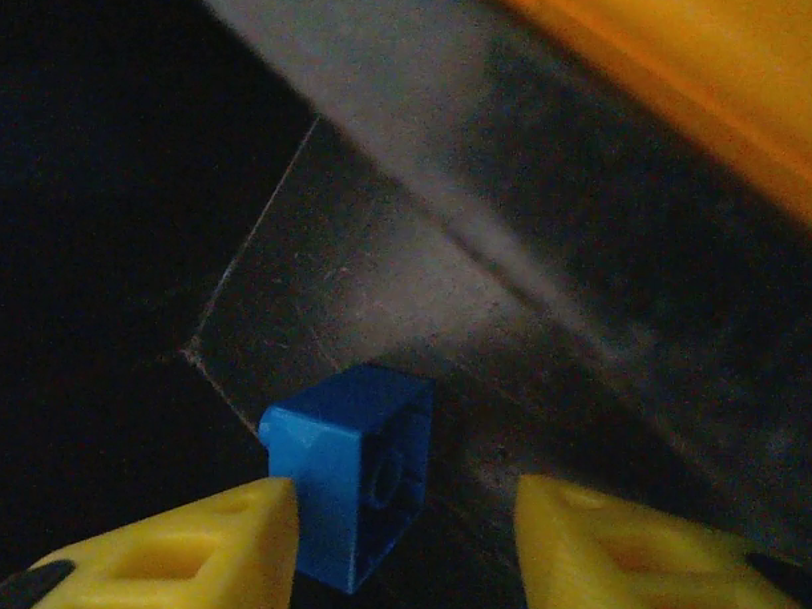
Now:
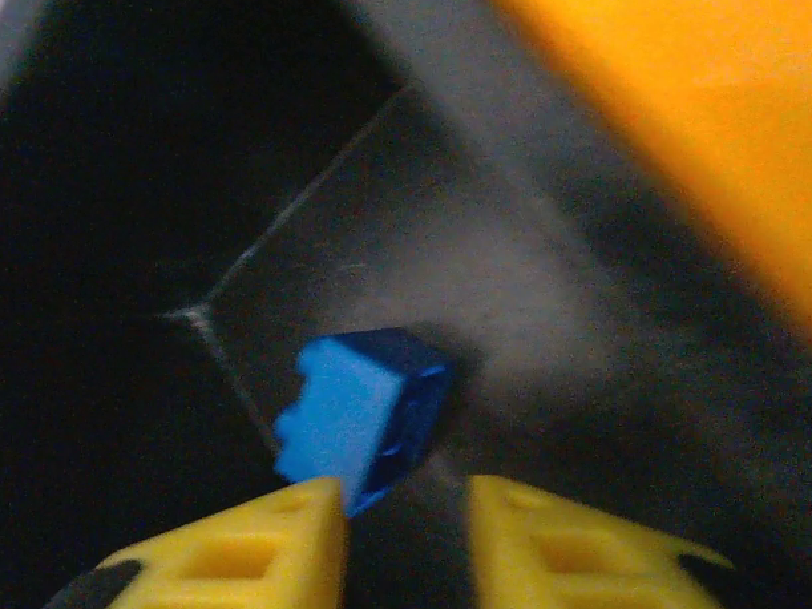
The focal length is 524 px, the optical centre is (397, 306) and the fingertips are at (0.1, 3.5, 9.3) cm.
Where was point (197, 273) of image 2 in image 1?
[176, 304]
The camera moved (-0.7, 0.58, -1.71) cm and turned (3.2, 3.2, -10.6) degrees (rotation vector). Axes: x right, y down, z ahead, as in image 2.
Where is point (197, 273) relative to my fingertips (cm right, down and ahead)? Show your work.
In image 1: (176, 304)
Lens distortion: small
Without the rotation = (176, 304) rotated by (-3.2, -3.2, 10.6) degrees = (143, 289)
Shift in x = 143 − 197 = -54 px
Pixels from centre = 143 − 397 = -254 px
Depth = (focal length × move right − pixels from centre × move ahead) ÷ shift = (524 × (-0.7) − (-254) × (-1.71)) ÷ (-54) = (-366.8 − 434.34) ÷ (-54) = -801.14 ÷ (-54) = 14.8 cm
Right of the camera = (x − centre x) × depth ÷ focal length = (197 − 397) × 14.8 ÷ 524 = -5.6 cm
Down from the camera = (y − centre y) × depth ÷ focal length = (273 − 306) × 14.8 ÷ 524 = -0.9 cm
Offset = (right, down, depth) − fingertips = (-5.6, -0.9, 14.8) − (0.1, 3.5, 9.3) = (-5.7, -4.4, 5.5) cm
Between the fingers? no
